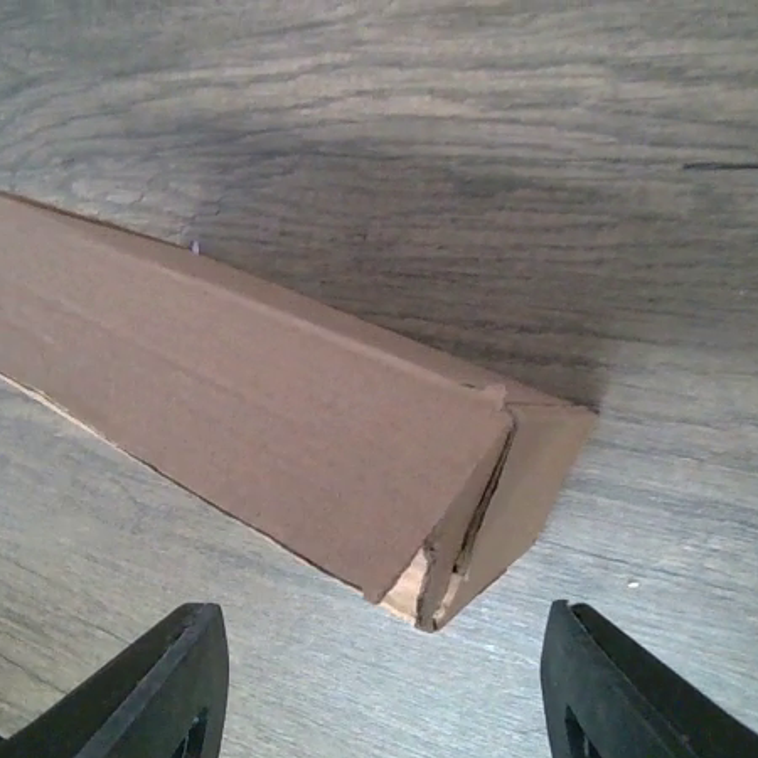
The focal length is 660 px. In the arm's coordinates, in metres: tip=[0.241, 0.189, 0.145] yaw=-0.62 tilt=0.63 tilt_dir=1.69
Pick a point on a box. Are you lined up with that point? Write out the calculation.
Box: at (398, 464)
Where the gripper would land, going straight down: (475, 577)
Offset right in the picture: about -0.007 m
Offset up in the picture: about 0.023 m
Picture right, in the arm's axes = (cos(yaw), sin(yaw)) = (cos(-0.62), sin(-0.62)) = (0.814, -0.581)
Picture up, in the arm's axes = (-sin(yaw), cos(yaw)) = (0.581, 0.814)
Move = offset right * picture right + offset up * picture up = -0.007 * (0.814, -0.581) + 0.023 * (0.581, 0.814) = (0.008, 0.023) m
New position = tip + move = (0.241, 0.189) + (0.008, 0.023) = (0.249, 0.212) m
Length of the move = sqrt(0.008^2 + 0.023^2) = 0.024 m
Lined up (within 0.02 m)? 0.024 >= 0.02, so no
